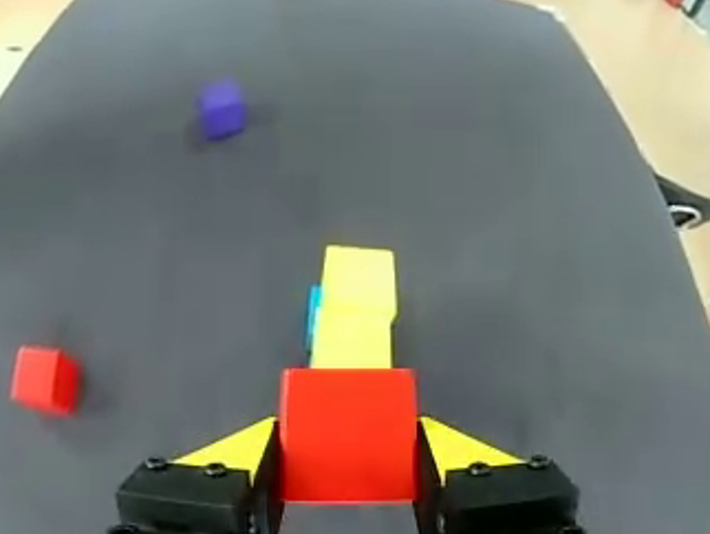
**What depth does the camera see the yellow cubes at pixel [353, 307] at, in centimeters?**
19.4

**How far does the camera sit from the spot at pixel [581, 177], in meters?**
0.387

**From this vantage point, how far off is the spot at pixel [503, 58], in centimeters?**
47.4

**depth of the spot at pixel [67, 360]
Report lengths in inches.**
9.0

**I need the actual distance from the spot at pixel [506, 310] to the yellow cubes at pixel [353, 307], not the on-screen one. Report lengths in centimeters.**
15.2

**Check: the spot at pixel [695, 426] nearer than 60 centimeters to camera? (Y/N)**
Y

